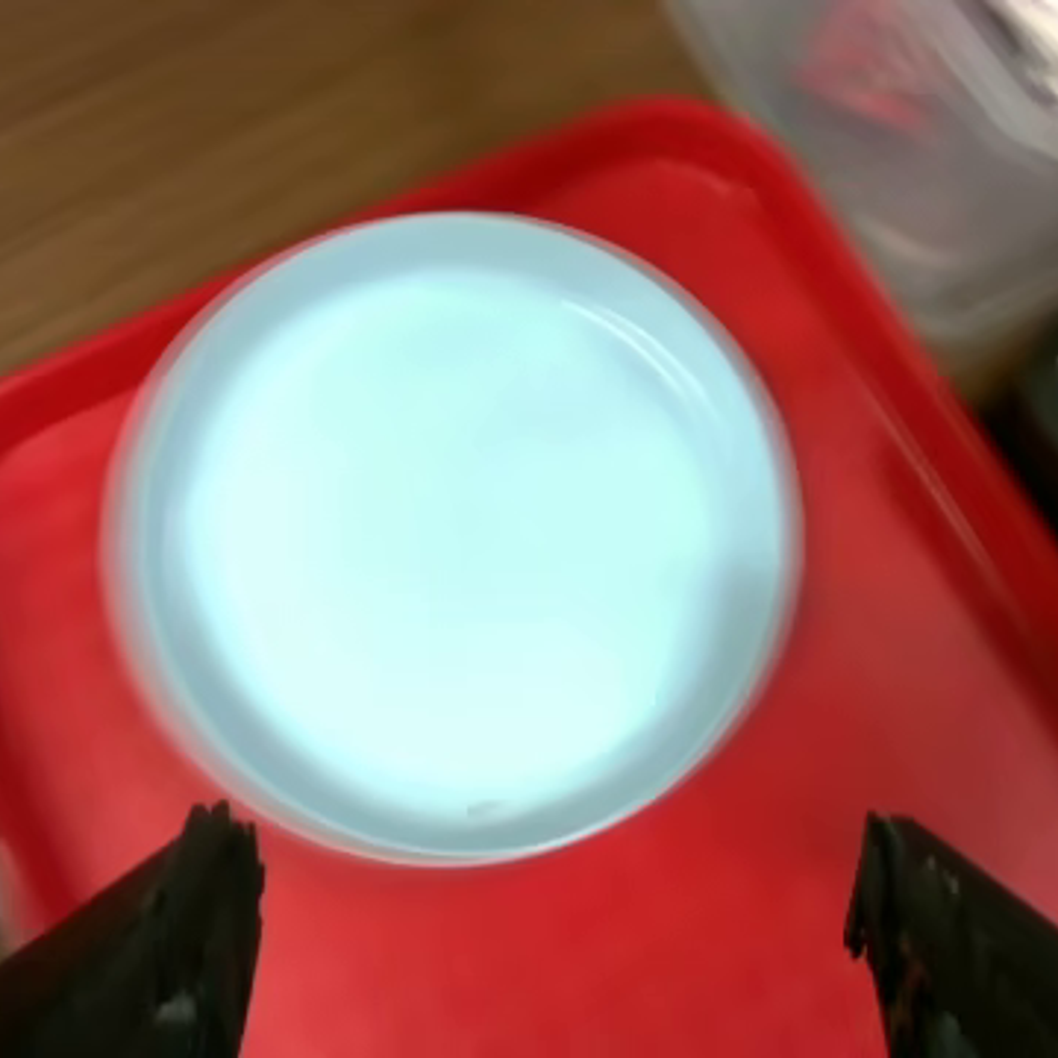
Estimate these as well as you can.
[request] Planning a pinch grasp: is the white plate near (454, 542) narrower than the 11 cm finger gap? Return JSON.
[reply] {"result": false}
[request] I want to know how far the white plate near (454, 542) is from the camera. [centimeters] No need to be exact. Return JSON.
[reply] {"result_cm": 28}
